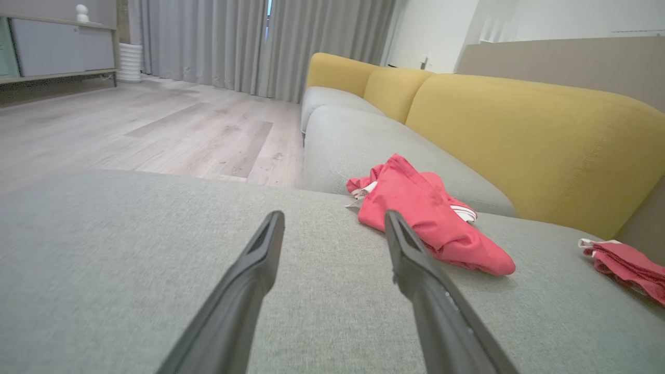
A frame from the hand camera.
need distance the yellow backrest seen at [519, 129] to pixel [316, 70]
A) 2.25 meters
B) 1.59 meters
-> A) 2.25 meters
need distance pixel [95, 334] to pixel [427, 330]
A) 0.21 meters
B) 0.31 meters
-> A) 0.21 meters
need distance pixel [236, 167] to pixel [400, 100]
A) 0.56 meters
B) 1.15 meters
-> B) 1.15 meters
